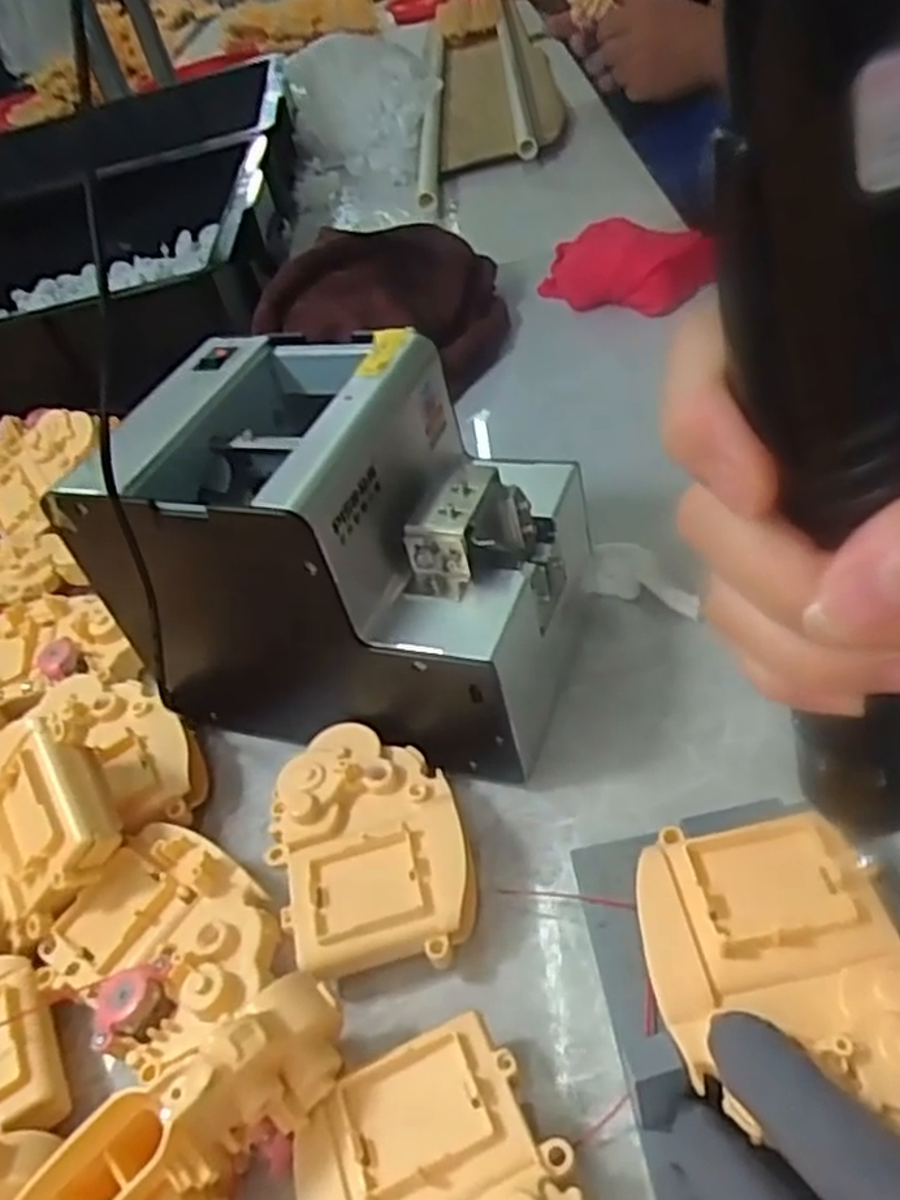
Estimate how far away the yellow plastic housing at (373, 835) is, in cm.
33.8
